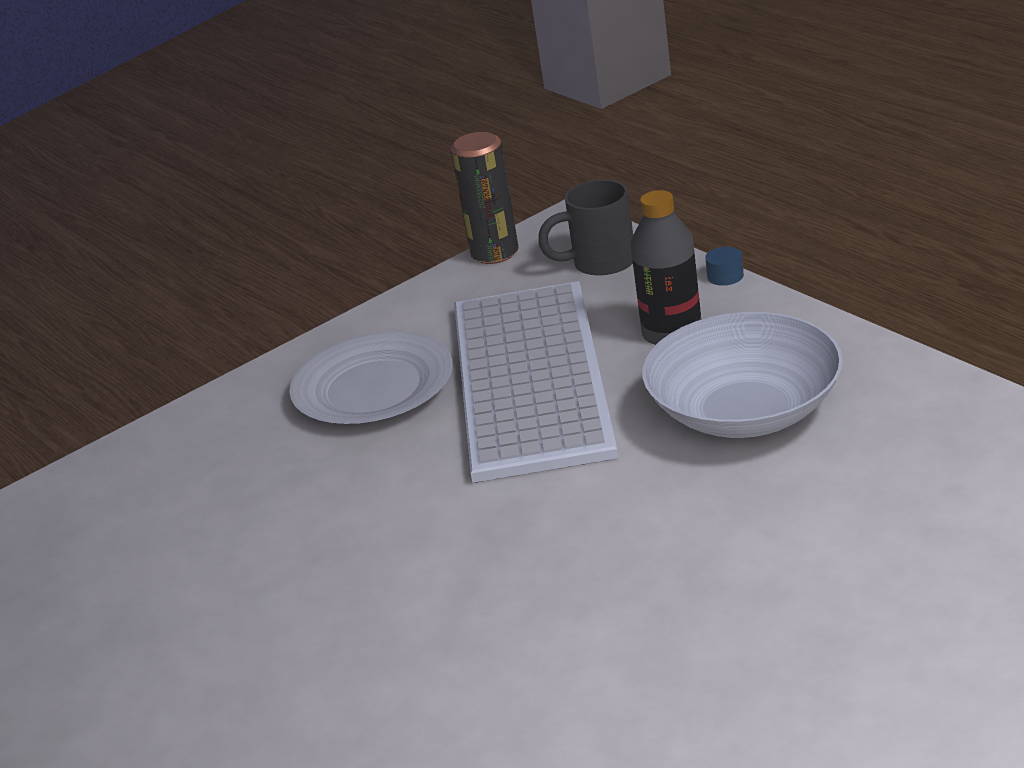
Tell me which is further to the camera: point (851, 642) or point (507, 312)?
point (507, 312)

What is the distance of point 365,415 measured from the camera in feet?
5.247

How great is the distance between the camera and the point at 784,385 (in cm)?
154.8

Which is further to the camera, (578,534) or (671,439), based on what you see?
(671,439)

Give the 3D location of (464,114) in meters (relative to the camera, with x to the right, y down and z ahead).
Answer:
(-0.119, -0.677, 4.290)

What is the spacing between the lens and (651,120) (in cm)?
409.7

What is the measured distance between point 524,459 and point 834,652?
13.94 inches

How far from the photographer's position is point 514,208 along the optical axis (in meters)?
3.821

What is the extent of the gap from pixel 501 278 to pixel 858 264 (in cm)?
174.7

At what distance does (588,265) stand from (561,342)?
157 millimetres

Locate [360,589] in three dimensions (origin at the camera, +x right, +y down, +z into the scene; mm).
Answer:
(-124, 169, 1403)

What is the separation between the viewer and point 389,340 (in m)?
1.703

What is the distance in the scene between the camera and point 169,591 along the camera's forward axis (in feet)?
4.722

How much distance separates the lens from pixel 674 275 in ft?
5.248

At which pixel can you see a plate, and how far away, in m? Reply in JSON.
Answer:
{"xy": [371, 377], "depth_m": 1.667}

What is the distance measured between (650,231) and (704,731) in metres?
0.540

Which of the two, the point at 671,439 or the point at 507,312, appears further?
the point at 507,312

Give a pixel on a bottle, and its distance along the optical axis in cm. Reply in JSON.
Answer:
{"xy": [664, 269], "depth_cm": 159.5}

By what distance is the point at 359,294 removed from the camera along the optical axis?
359.8cm
